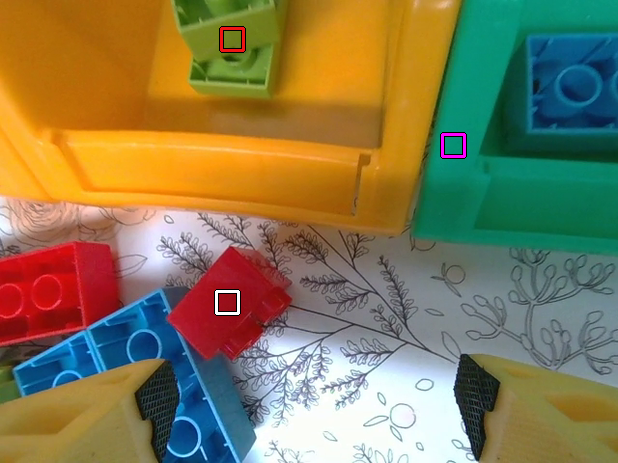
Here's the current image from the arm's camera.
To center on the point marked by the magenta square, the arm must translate right.
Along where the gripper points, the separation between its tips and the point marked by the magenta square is 0.019 meters.
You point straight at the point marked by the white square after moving 0.027 meters left and 0.002 meters up.
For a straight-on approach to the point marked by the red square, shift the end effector 0.027 meters left and 0.077 meters up.
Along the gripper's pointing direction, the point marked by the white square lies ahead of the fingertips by 0.028 meters.
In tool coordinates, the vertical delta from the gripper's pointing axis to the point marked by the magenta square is 0.053 meters up.
